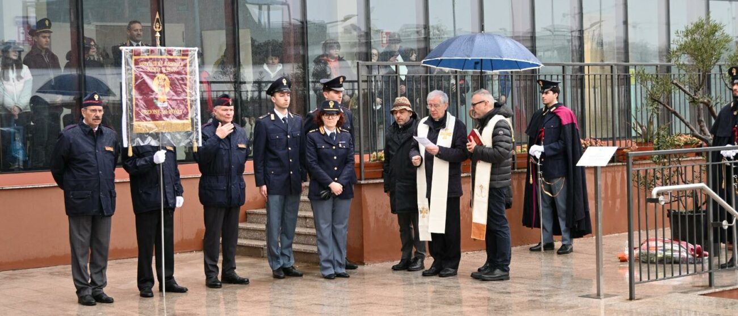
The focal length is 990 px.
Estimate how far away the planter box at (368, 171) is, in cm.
1084.4
